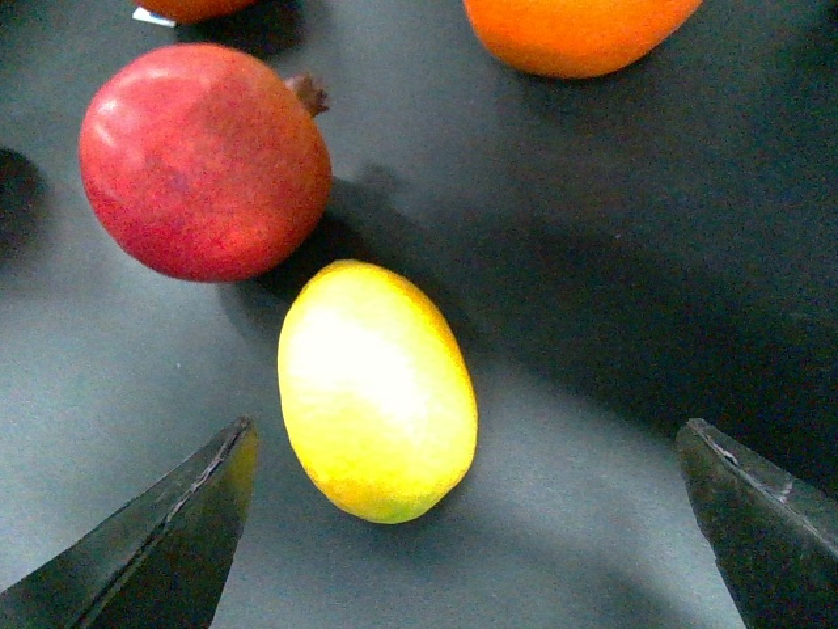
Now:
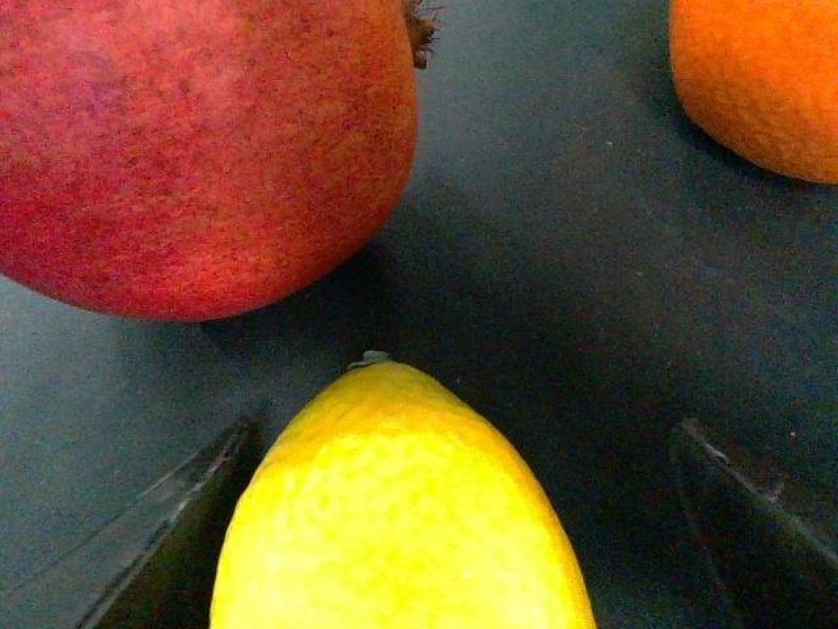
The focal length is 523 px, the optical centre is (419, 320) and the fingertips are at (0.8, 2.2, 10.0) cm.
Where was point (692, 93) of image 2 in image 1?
[503, 53]
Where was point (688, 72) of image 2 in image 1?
[492, 43]
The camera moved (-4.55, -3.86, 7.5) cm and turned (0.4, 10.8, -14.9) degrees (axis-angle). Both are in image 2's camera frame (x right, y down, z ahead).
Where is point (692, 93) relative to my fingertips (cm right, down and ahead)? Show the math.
Match in image 1: (503, 53)
Lens distortion: small
Corrected for the turn = (503, 53) rotated by (-0.4, -10.8, 14.9) degrees = (468, 81)
Disparity in x = 468 - 692 = -224 px
Pixels from centre = 468 - 419 = 49 px
Depth = (focal length × move right - pixels from centre × move ahead) / disparity = (523 × (-4.55) - 49 × 7.5) / (-224) = (-2379.65 - 367.5) / (-224) = -2747.15 / (-224) = 12.3 cm
Right of the camera = (x - centre x) × depth / focal length = (692 - 419) × 12.3 / 523 = 6.4 cm
Down from the camera = (y - centre y) × depth / focal length = (93 - 320) × 12.3 / 523 = -5.3 cm
Offset = (right, down, depth) - fingertips = (6.4, -5.3, 12.3) - (0.8, 2.2, 10.0) = (5.6, -7.5, 2.3) cm
Would closing now pinch that exact spot? no
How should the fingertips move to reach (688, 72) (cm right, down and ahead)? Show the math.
Match in image 1: (492, 43)
Lens distortion: small
Corrected for the turn = (492, 43) rotated by (-0.4, -10.8, 14.9) degrees = (461, 68)
Disparity in x = 461 - 688 = -227 px
Pixels from centre = 461 - 419 = 42 px
Depth = (focal length × move right - pixels from centre × move ahead) / disparity = (523 × (-4.55) - 42 × 7.5) / (-227) = (-2379.65 - 315) / (-227) = -2694.65 / (-227) = 11.9 cm
Right of the camera = (x - centre x) × depth / focal length = (688 - 419) × 11.9 / 523 = 6.1 cm
Down from the camera = (y - centre y) × depth / focal length = (72 - 320) × 11.9 / 523 = -5.6 cm
Offset = (right, down, depth) - fingertips = (6.1, -5.6, 11.9) - (0.8, 2.2, 10.0) = (5.3, -7.8, 1.9) cm
Would closing now pinch that exact spot? no
